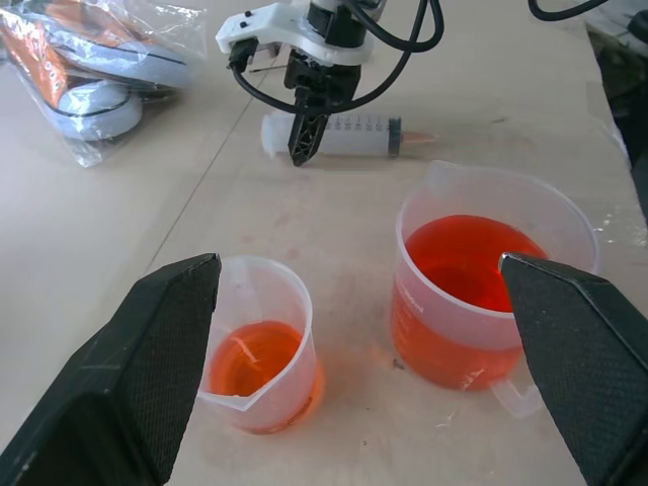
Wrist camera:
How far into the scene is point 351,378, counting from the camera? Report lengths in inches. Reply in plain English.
The distance from the camera to point 351,378 is 9.8 in.
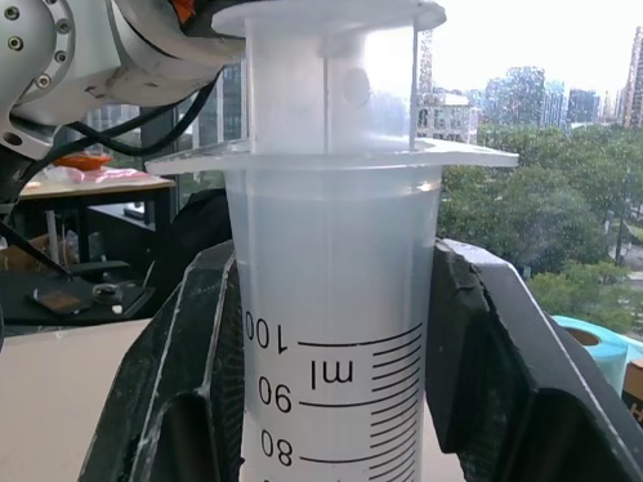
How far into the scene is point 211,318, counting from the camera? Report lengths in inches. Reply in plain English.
The distance from the camera to point 211,318 is 2.8 in.
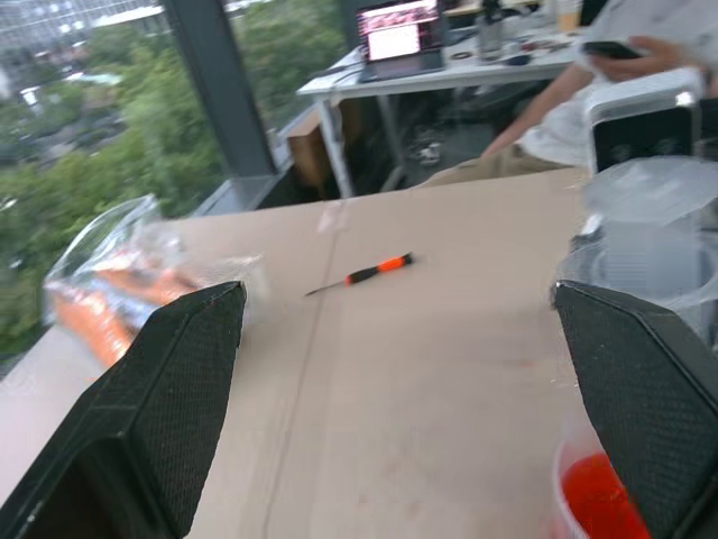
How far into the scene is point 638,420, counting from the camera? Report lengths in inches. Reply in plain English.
The distance from the camera to point 638,420 is 2.8 in.
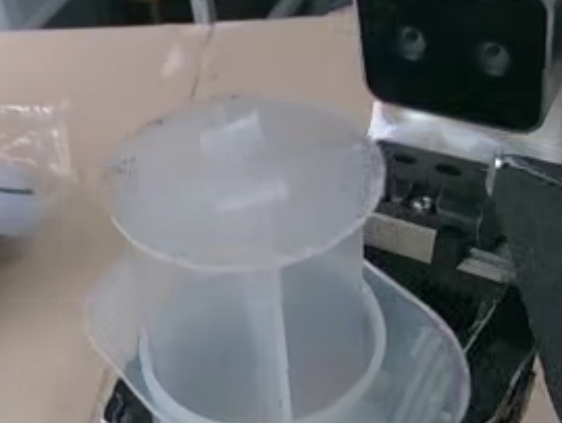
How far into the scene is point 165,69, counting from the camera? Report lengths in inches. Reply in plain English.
The distance from the camera to point 165,69 is 26.6 in.
